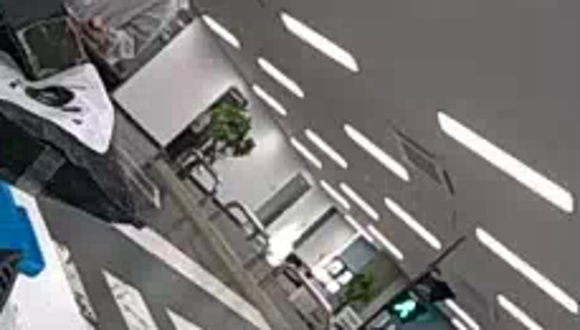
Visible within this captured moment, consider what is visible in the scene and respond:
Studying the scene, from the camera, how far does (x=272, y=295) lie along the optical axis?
746.6cm

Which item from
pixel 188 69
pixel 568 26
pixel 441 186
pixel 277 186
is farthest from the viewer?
pixel 277 186

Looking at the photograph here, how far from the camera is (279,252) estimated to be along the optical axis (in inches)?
309.99

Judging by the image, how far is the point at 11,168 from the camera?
0.224 meters

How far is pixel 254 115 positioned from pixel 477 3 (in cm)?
479.9

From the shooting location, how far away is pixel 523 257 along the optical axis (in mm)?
6257

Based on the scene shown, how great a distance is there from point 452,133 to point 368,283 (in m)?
3.504

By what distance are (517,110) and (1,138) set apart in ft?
13.595

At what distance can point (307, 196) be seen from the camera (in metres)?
8.409

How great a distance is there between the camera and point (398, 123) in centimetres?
605.6

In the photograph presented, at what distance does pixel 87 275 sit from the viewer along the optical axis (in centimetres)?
306.0

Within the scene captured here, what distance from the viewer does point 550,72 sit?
11.057 ft

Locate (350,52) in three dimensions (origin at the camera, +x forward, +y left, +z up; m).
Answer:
(5.576, -0.593, 1.135)

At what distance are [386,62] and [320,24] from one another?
0.912m

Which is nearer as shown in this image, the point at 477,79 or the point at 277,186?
the point at 477,79

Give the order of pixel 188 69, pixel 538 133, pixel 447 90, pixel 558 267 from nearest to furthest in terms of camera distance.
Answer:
pixel 538 133
pixel 447 90
pixel 558 267
pixel 188 69

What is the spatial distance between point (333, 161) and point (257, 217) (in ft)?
4.425

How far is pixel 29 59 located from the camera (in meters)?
0.257

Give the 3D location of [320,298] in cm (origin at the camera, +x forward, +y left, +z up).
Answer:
(783.0, -37.9, -180.5)

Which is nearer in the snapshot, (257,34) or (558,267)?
(558,267)

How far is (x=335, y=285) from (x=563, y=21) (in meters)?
5.713

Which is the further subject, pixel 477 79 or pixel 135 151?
pixel 135 151

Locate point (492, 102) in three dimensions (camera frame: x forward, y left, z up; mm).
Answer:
(4185, -1442, 459)
